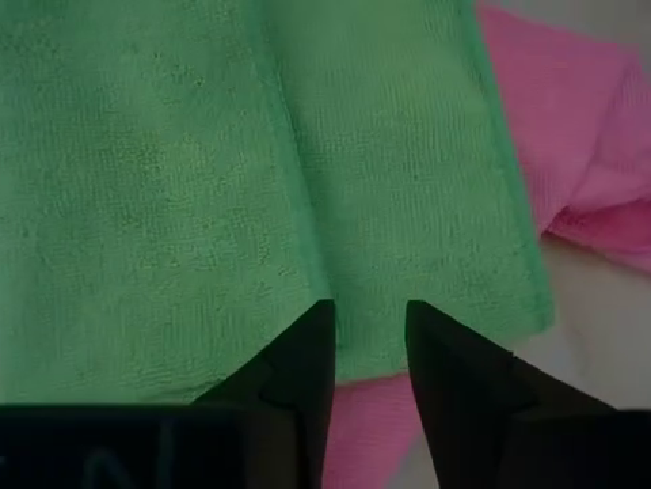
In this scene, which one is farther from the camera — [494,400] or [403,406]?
[403,406]

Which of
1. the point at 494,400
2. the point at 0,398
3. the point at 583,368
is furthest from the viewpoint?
the point at 583,368

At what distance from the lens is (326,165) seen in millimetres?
154

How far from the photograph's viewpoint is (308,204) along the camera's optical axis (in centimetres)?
15.0

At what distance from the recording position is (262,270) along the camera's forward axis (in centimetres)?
14.6

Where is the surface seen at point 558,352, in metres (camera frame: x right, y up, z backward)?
(0.089, -0.041, -0.165)

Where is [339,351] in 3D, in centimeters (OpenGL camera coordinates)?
(0.5, -3.5, -14.3)

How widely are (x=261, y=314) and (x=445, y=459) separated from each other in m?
0.08

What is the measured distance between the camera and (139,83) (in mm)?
157

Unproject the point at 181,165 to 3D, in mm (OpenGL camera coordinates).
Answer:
(-50, 28, -154)

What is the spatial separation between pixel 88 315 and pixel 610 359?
19.0 centimetres

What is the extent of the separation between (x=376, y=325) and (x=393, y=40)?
0.352 feet

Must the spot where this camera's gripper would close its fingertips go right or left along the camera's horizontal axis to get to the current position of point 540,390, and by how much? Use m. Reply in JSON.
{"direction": "right", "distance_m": 0.018}

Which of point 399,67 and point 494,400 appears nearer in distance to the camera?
point 494,400

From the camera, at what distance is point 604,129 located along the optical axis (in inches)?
7.07

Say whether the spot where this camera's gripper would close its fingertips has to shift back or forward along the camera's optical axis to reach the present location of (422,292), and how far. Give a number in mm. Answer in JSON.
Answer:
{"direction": "forward", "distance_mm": 38}

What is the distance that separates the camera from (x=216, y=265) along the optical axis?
0.15 meters

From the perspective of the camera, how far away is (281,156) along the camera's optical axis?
152mm

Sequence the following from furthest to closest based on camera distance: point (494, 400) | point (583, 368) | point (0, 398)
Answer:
point (583, 368), point (0, 398), point (494, 400)

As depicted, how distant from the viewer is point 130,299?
0.479 feet

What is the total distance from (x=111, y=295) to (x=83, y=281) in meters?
0.01

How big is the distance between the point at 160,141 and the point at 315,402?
0.374ft

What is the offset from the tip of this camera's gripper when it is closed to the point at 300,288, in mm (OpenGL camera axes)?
(-22, 5, -36)

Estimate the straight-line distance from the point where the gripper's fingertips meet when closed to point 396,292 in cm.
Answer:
3.9

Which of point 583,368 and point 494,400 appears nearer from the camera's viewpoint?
point 494,400

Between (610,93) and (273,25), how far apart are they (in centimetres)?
14.5

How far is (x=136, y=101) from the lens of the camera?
6.15 inches
